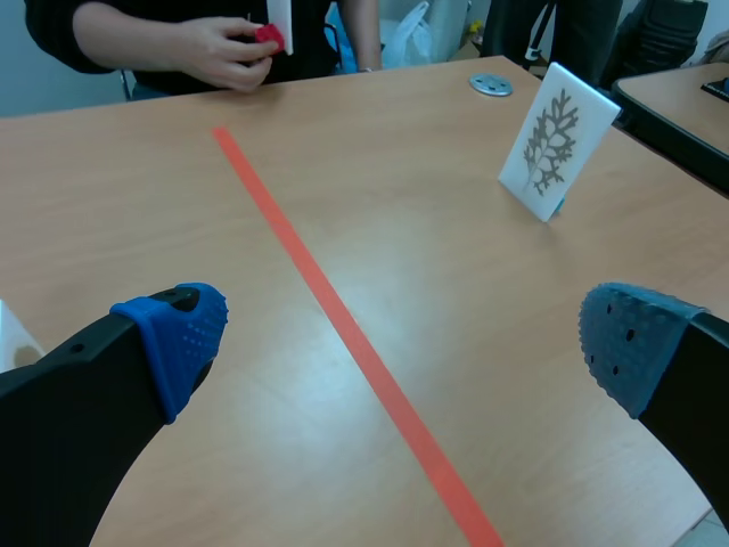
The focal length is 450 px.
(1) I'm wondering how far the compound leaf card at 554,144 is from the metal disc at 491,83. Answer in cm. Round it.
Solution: About 31cm, straight-line.
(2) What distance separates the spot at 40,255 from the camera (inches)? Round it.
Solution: 15in or so.
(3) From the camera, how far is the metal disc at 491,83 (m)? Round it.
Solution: It's about 0.73m away.
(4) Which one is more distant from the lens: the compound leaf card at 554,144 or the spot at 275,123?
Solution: The more distant is the spot at 275,123.
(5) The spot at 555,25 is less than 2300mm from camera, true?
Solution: Yes.
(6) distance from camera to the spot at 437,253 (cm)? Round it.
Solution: Its depth is about 46cm.
